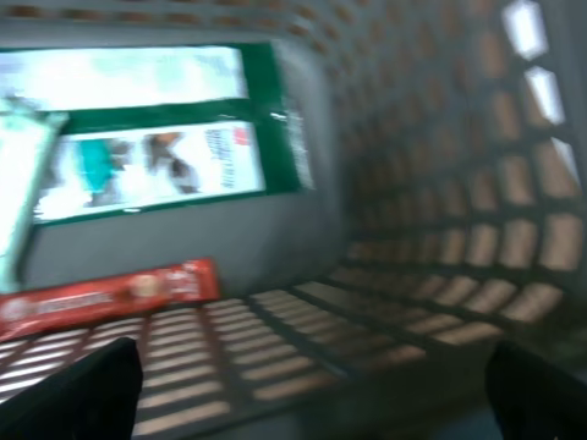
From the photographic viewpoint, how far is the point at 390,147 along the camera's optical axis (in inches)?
12.11

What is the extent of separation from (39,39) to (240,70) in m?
0.154

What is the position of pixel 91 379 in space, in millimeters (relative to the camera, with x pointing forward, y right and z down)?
(77, -38, 30)

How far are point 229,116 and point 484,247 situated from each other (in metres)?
0.227

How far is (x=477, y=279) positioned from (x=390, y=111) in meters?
0.136

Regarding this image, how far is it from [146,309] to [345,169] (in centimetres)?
20.6

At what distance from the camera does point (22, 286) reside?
28.4 centimetres

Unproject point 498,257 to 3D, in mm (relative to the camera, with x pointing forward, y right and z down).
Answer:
(241, 128, 23)

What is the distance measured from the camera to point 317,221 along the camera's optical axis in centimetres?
35.8

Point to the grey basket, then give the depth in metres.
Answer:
[443, 183], 0.272 metres

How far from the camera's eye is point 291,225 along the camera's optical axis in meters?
0.350

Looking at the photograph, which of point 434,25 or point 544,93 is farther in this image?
point 434,25

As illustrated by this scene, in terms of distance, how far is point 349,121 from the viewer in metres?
0.345

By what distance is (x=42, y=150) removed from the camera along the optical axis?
298mm

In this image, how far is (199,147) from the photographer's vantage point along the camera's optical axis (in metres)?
0.330

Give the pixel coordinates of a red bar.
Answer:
[100,297]

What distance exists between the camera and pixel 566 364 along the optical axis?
0.147m

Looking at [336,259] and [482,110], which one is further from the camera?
[336,259]

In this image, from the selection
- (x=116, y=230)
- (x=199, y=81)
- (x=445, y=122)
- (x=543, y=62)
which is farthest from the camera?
(x=199, y=81)
